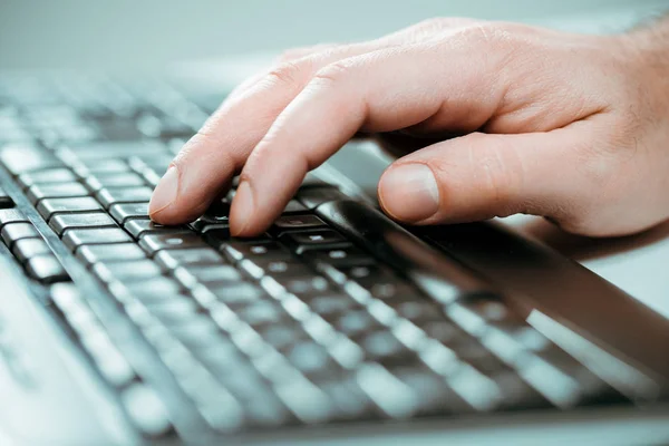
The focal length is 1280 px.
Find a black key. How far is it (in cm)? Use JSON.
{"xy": [340, 257], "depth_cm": 33.6}
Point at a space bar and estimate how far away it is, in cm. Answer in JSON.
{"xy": [403, 251], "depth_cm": 34.2}
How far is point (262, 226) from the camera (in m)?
0.351
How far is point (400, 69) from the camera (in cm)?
38.2
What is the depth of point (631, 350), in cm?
30.3
